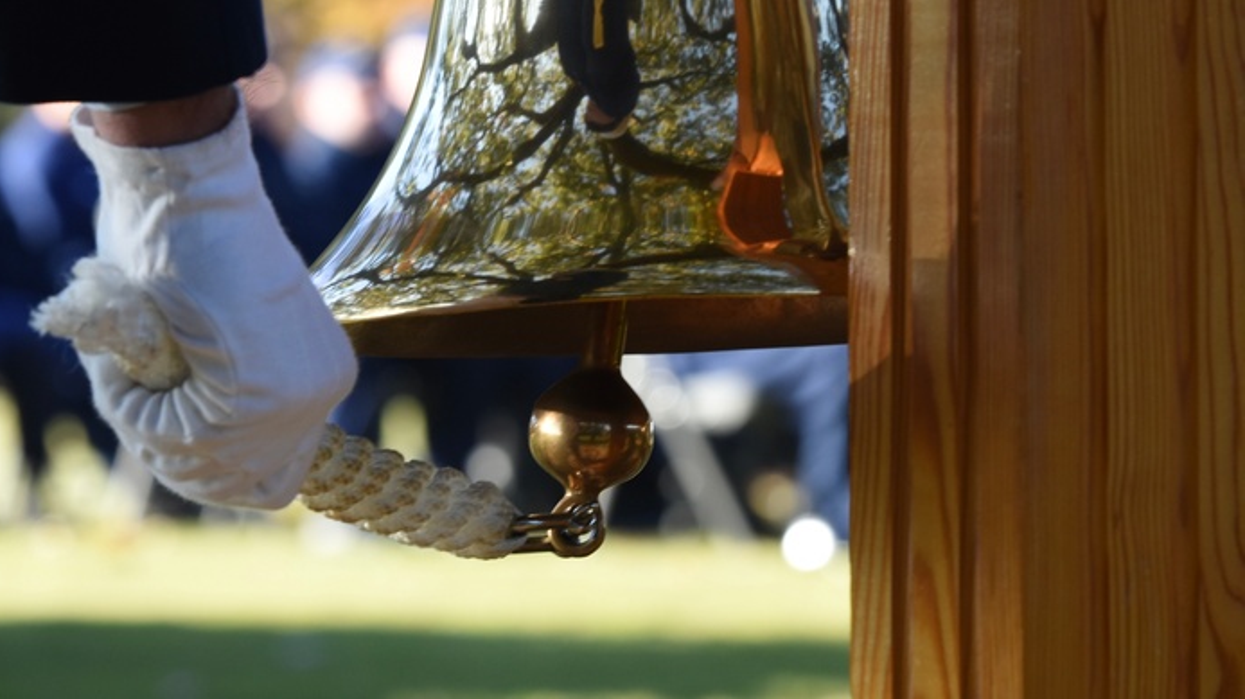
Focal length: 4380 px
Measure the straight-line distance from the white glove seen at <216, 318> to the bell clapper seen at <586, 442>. Around 0.8 ft.
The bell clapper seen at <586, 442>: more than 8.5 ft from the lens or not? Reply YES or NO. NO.
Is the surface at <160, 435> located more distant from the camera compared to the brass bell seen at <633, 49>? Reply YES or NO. NO.
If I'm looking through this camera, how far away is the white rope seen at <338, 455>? Around 4.3 ft.
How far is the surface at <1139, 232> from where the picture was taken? Around 3.8 ft.
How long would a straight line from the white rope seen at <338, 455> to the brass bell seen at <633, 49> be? Around 0.6 ft.
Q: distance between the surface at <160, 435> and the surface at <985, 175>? Around 0.8 ft.
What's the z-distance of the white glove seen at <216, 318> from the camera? Around 3.8 ft.
